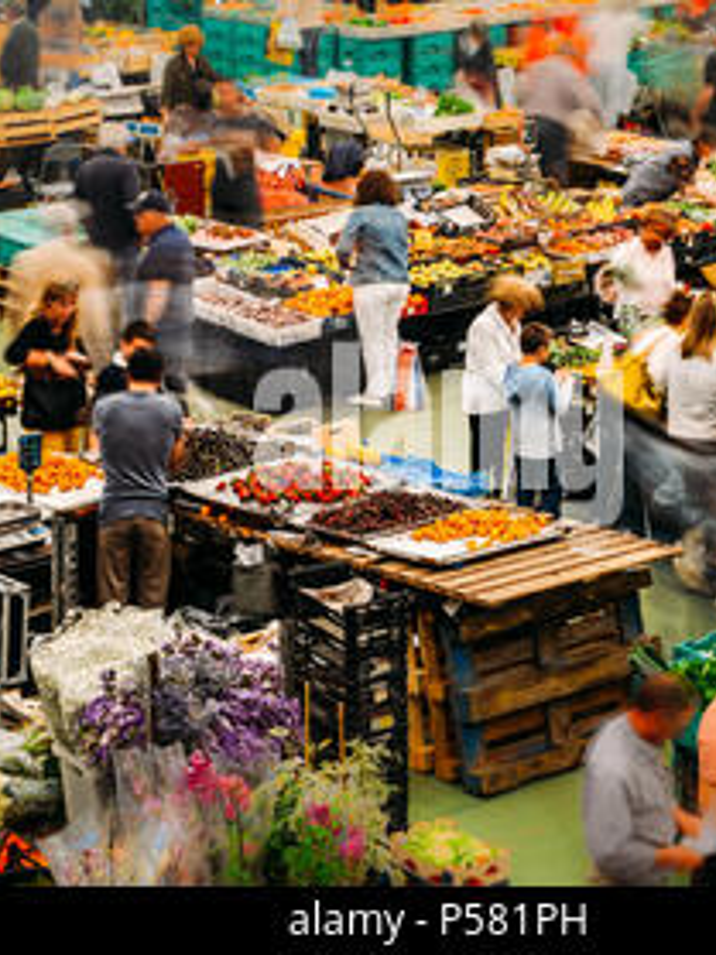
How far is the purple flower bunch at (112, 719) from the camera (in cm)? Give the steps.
Edge pixels: (109, 672), (108, 758)
True size ≈ 25.1 cm
Size in pixels = sqrt((109 - 108)^2 + (758 - 672)^2) = 86 px
Focal length ≈ 2100 px
Distance from the camera = focal length * true size / size in pixels = 2100 * 25.1 / 86 = 612.9 cm
